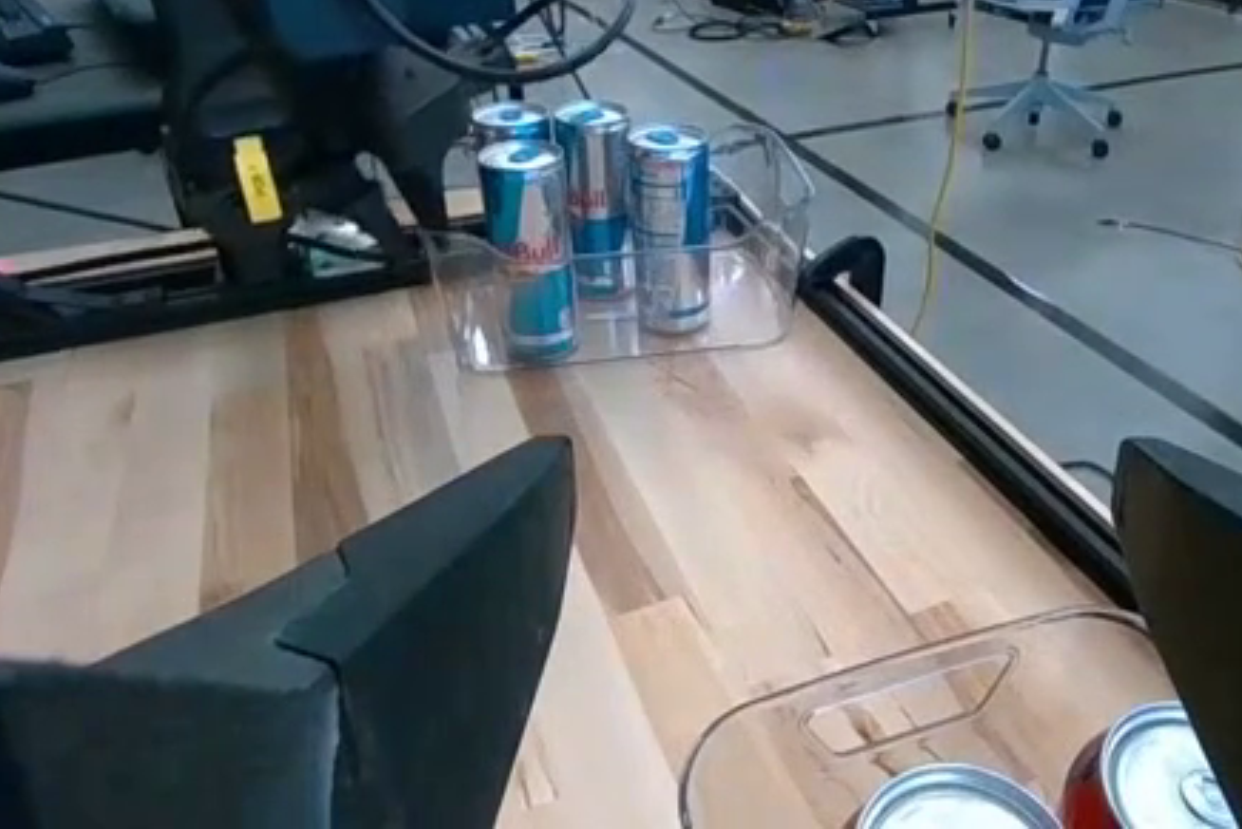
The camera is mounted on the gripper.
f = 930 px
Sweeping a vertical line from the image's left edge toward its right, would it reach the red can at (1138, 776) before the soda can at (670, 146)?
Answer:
no
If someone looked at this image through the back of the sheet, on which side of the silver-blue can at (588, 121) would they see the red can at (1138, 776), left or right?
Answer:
left
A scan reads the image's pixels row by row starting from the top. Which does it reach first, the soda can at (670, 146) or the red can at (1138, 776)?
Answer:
the soda can
